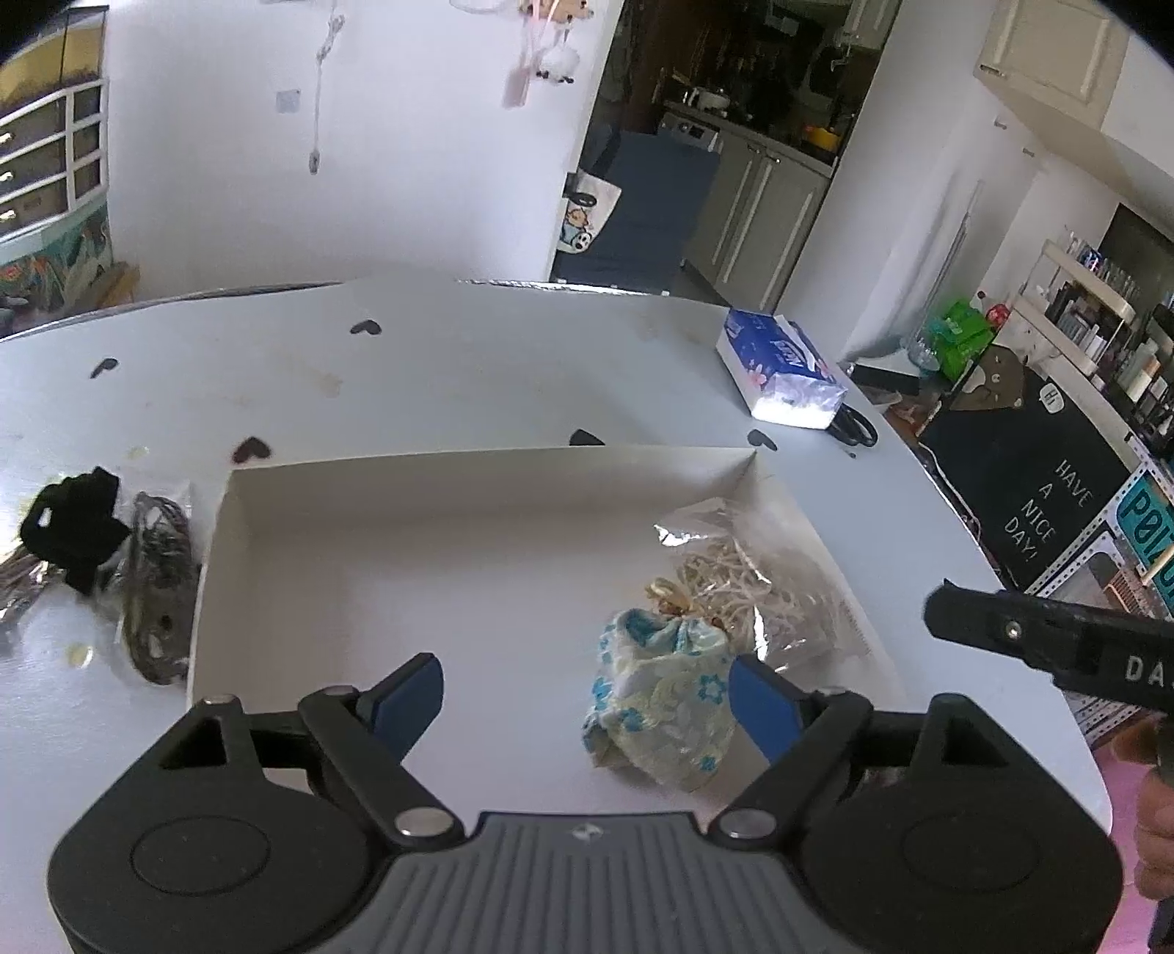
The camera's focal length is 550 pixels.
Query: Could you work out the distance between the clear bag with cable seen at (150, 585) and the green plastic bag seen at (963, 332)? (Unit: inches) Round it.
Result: 84
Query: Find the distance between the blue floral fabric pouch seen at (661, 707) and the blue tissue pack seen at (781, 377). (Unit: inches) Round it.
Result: 13
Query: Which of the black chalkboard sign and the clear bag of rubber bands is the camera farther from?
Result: black chalkboard sign
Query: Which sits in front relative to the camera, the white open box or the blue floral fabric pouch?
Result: blue floral fabric pouch
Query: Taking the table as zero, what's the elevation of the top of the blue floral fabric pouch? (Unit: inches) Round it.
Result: 2
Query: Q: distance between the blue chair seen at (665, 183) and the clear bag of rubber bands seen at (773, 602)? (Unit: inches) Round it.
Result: 54
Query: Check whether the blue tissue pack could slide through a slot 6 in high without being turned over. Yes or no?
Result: yes
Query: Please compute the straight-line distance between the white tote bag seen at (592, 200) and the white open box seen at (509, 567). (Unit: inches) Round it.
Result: 50
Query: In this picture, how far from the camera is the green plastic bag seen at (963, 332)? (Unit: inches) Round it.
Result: 59
